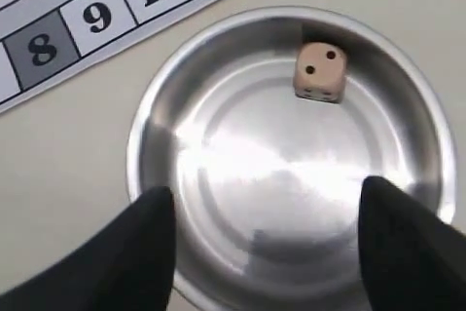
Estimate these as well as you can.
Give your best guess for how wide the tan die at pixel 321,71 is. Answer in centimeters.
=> 3.0 centimeters
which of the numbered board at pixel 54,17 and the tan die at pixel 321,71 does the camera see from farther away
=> the numbered board
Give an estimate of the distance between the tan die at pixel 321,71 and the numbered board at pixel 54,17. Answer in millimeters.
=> 199 millimeters
